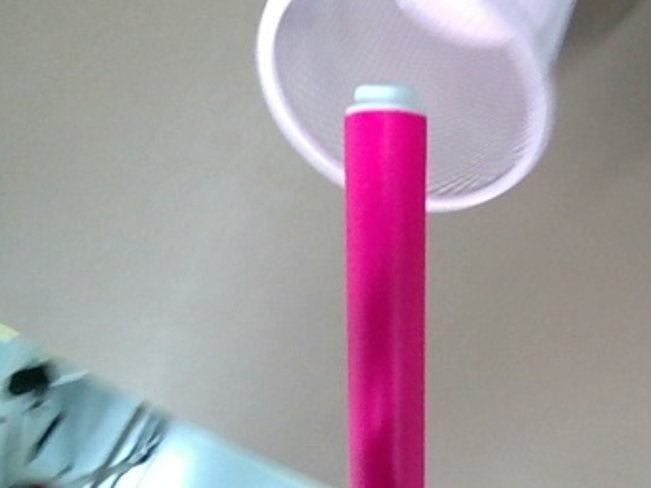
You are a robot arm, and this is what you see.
Question: Depth-wise, which is further back, the spot at pixel (x=134, y=307) or the pink marker @ (x=385, y=351)?
Answer: the spot at pixel (x=134, y=307)

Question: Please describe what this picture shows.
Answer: A bright pink, marker-like cylinder with a pale end is seen close up, with a pale mesh cup behind it on a plain beige-grey surface and blurred dark objects at the lower left.

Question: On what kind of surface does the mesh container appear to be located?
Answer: A plain beige-grey surface

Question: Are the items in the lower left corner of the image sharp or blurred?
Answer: Blurred

